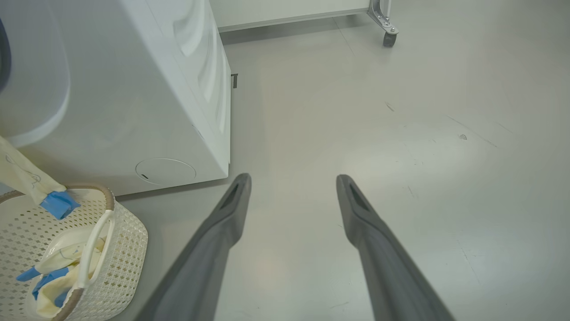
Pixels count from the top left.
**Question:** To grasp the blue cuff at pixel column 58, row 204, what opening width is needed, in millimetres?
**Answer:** 41 mm

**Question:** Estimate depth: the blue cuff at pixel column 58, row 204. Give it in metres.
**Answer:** 0.325 m

